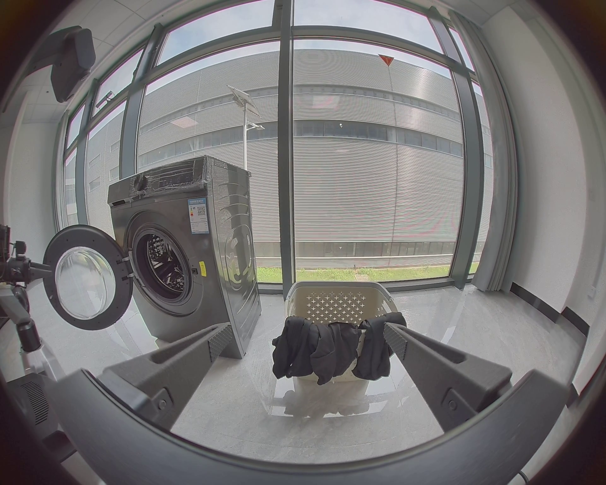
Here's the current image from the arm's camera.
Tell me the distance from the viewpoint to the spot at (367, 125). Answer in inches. Approximately 36.6 inches.
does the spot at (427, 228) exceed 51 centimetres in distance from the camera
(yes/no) Yes.
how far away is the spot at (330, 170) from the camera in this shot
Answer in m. Approximately 1.026 metres.
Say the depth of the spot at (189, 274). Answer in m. Approximately 0.521 metres.
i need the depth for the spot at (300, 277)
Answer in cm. Approximately 124.7 centimetres.
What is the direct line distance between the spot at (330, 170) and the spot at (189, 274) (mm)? Approximately 983 millimetres.
